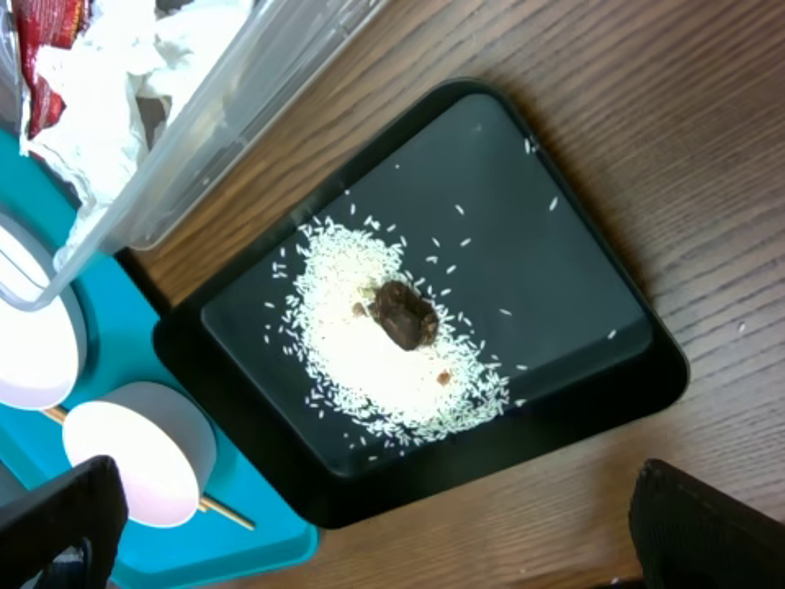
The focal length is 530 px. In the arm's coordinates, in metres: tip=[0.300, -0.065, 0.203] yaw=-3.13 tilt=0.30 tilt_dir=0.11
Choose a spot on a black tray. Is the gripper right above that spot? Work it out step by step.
Black tray: at (457, 156)
Going straight down, the gripper lands at: (495, 189)
Offset right in the picture ≈ -0.021 m
Offset up in the picture ≈ 0.015 m
Picture right, in the arm's axes = (cos(yaw), sin(yaw)) = (cos(-3.13), sin(-3.13)) = (-1.000, -0.012)
Picture up, in the arm's axes = (-sin(yaw), cos(yaw)) = (0.012, -1.000)
Move = offset right · picture right + offset up · picture up = -0.021 · (-1.000, -0.012) + 0.015 · (0.012, -1.000) = (0.021, -0.015) m
Goal = tip + move = (0.300, -0.065) + (0.021, -0.015) = (0.321, -0.080) m
Distance to move = √(0.021² + (-0.015)²) = 0.026 m
Lined up (within 0.02 m)? 0.026 ≥ 0.02, so no
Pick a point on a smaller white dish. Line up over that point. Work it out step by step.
Smaller white dish: at (141, 426)
Going straight down, the gripper lands at: (495, 189)
Offset right in the picture ≈ -0.224 m
Offset up in the picture ≈ -0.176 m
Picture right, in the arm's axes = (cos(yaw), sin(yaw)) = (cos(-3.13), sin(-3.13)) = (-1.000, -0.012)
Picture up, in the arm's axes = (-sin(yaw), cos(yaw)) = (0.012, -1.000)
Move = offset right · picture right + offset up · picture up = -0.224 · (-1.000, -0.012) + (-0.176) · (0.012, -1.000) = (0.222, 0.179) m
Goal = tip + move = (0.300, -0.065) + (0.222, 0.179) = (0.522, 0.114) m
Distance to move = √(0.222² + 0.179²) = 0.285 m
Lined up already (within 0.02 m)? 0.285 ≥ 0.02, so no
